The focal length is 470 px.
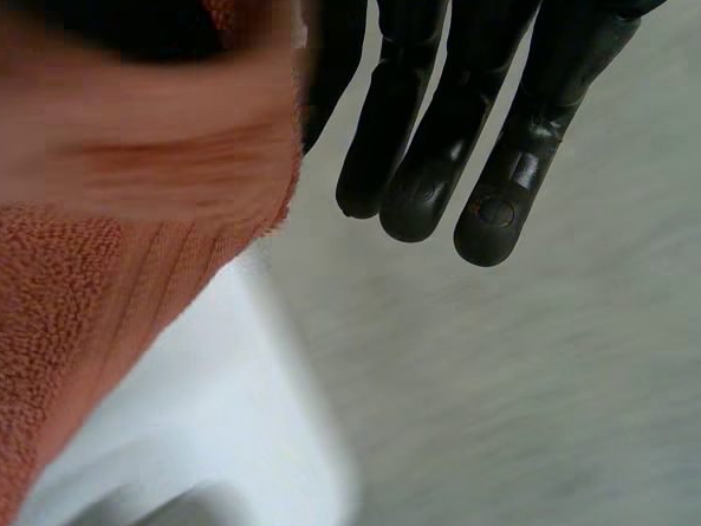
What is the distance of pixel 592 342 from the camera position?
1.735 ft

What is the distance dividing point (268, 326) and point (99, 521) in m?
0.337

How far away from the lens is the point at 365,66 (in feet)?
1.796

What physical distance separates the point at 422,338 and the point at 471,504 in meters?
0.225

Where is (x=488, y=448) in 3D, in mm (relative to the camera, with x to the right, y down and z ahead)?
(172, 230, 583)

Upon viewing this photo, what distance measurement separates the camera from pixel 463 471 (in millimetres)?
598

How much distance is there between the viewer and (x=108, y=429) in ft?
1.180

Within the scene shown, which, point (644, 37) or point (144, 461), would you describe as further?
point (644, 37)

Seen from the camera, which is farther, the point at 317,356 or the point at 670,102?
the point at 317,356

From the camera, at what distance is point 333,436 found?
0.644m

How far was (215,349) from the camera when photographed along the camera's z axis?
517 millimetres

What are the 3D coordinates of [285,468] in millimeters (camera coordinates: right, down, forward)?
(-75, 239, 543)

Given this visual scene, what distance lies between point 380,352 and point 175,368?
25.9 centimetres

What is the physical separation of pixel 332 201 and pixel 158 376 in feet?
0.947

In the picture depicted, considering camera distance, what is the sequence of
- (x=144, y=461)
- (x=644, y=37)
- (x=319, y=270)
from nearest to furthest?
(x=144, y=461) < (x=644, y=37) < (x=319, y=270)

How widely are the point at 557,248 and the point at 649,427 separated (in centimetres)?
22.5

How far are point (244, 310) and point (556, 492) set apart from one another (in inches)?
17.47

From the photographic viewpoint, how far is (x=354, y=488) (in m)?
0.648

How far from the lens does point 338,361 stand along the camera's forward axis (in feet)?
2.044

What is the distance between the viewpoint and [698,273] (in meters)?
0.488

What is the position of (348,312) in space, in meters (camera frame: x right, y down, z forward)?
(-0.003, 0.064, 0.608)

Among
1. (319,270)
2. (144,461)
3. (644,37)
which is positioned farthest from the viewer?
(319,270)
